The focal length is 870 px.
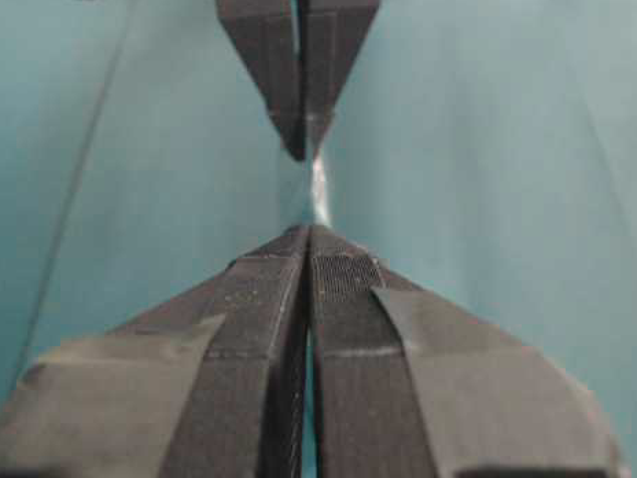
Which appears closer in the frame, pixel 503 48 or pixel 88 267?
pixel 88 267

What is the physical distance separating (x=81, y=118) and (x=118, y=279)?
0.449 feet

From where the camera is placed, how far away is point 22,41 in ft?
1.93

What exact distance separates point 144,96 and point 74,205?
0.339 feet

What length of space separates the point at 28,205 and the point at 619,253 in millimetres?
314

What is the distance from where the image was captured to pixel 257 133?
51.9 centimetres

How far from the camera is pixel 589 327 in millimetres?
416

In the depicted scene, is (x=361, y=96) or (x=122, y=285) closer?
(x=122, y=285)

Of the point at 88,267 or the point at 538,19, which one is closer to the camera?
the point at 88,267

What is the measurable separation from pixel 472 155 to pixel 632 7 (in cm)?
22.6

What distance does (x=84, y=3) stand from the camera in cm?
62.4

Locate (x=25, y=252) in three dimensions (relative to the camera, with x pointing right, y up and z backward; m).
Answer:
(-0.149, -0.007, -0.447)

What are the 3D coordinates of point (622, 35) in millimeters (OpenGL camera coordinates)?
(214, 143, -606)

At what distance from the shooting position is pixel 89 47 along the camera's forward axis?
0.58 meters

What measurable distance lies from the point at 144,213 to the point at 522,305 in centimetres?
20.2

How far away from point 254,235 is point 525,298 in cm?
14.1

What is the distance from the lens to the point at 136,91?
547 mm

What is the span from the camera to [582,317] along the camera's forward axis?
1.379 feet

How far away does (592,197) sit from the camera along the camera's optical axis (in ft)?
1.58

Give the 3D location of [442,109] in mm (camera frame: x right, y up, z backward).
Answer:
(77, 80, -539)

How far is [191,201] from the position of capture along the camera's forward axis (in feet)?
1.56
